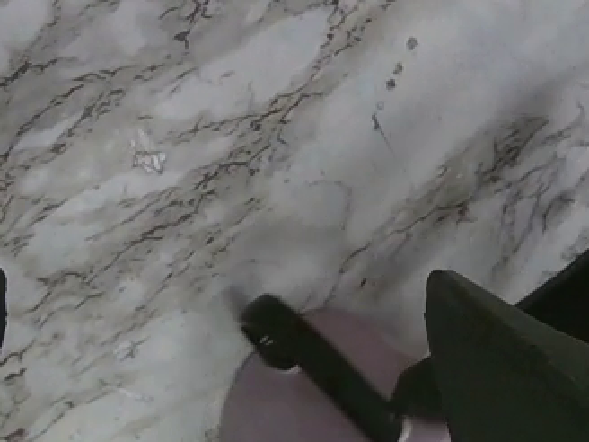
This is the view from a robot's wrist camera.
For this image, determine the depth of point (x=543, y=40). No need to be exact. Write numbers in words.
Three hundred thirty-four millimetres.
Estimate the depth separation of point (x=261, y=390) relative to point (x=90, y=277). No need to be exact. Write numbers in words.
Forty millimetres.
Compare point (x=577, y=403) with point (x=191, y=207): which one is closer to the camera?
Point (x=577, y=403).
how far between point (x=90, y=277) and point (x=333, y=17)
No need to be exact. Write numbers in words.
One hundred thirty millimetres.
